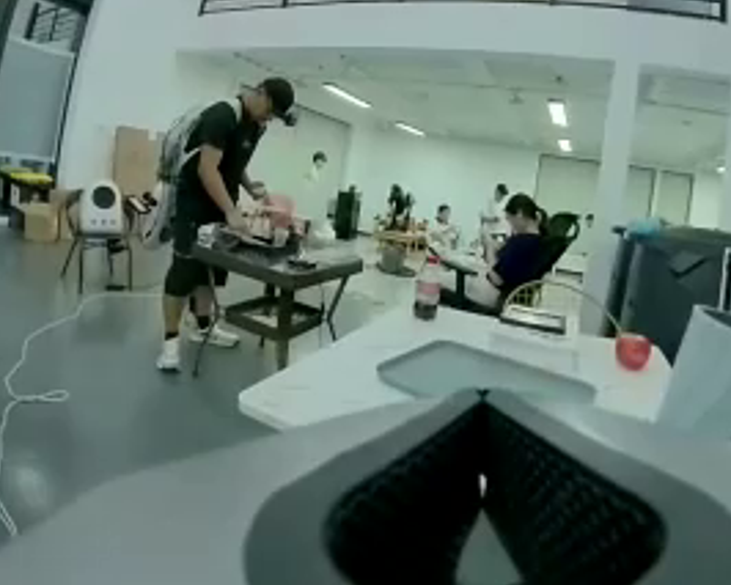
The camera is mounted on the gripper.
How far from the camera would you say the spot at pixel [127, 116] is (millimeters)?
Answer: 4721 mm
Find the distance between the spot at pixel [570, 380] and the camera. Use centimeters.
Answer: 73.2 cm
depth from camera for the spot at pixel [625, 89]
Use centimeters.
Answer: 245.7 cm
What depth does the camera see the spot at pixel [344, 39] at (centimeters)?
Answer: 360.6 cm
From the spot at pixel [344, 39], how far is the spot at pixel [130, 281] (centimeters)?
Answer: 285.6 cm
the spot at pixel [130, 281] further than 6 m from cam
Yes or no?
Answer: no
